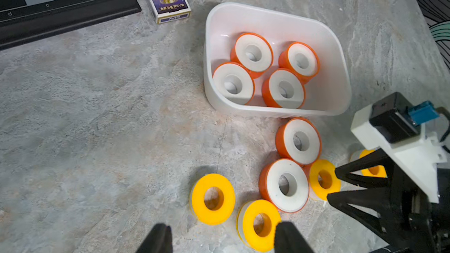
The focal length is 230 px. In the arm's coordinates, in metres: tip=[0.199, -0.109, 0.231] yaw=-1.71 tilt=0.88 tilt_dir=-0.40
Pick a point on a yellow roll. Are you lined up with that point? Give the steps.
Yellow roll: at (213, 217)
Where the gripper would land if lowered vertically: (169, 206)
Gap right in the picture: about 0.054 m
Gap up in the picture: about -0.012 m
Picture right, in the arm's axes = (cos(yaw), sin(yaw)) = (cos(-1.71), sin(-1.71)) = (-0.139, -0.990)
Picture up, in the arm's axes = (-sin(yaw), cos(yaw)) = (0.990, -0.139)
Move = gap right * picture right + gap up * picture up = 0.054 * (-0.139, -0.990) + (-0.012) * (0.990, -0.139) = (-0.019, -0.052) m
Target = tip + move = (0.199, -0.109) + (-0.019, -0.052) = (0.180, -0.161) m
Distance to move = sqrt((-0.019)^2 + (-0.052)^2) = 0.055 m
Lined up (within 0.02 m)? 0.055 >= 0.02, so no
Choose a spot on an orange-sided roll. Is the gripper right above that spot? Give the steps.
Orange-sided roll: at (298, 59)
Where the gripper would land if lowered vertically: (169, 206)
Gap right in the picture: about 0.215 m
Gap up in the picture: about 0.236 m
Picture right, in the arm's axes = (cos(yaw), sin(yaw)) = (cos(-1.71), sin(-1.71)) = (-0.139, -0.990)
Picture up, in the arm's axes = (-sin(yaw), cos(yaw)) = (0.990, -0.139)
Move = gap right * picture right + gap up * picture up = 0.215 * (-0.139, -0.990) + 0.236 * (0.990, -0.139) = (0.204, -0.246) m
Target = tip + move = (0.199, -0.109) + (0.204, -0.246) = (0.403, -0.355) m
Distance to move = sqrt(0.204^2 + (-0.246)^2) = 0.320 m
Lined up (within 0.02 m)? 0.320 >= 0.02, so no
